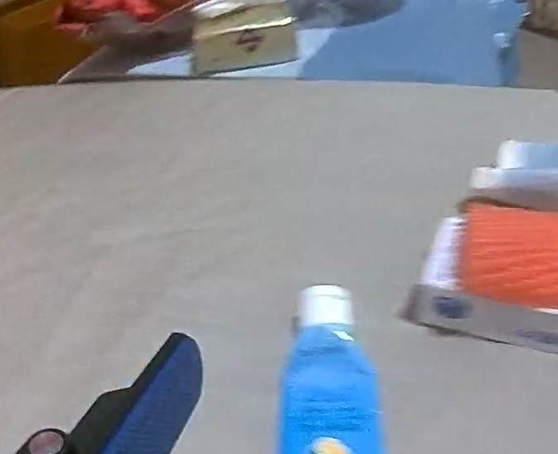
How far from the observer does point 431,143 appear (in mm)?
396

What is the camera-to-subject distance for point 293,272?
310 mm

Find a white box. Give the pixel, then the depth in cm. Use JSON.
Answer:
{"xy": [513, 330], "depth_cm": 23.4}

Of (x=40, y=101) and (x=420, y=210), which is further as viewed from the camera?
(x=40, y=101)

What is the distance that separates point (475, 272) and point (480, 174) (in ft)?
0.351

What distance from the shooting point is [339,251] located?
0.318m

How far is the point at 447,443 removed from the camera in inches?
8.16

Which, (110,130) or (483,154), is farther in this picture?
(110,130)

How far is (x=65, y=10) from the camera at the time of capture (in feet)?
1.791

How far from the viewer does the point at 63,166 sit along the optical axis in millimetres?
452

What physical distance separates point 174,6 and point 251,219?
386 mm

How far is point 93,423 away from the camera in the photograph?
0.272ft

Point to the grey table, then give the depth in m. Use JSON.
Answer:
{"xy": [73, 222], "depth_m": 0.383}

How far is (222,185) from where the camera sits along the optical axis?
1.287 feet

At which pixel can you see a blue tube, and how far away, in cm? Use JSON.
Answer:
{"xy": [332, 421], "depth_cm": 22.1}

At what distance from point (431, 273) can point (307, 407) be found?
90 mm

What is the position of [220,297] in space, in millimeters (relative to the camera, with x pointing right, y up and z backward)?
(-36, -42, -303)

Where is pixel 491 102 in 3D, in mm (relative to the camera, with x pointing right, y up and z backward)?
(195, 116, -434)

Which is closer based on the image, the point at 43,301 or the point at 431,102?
the point at 43,301
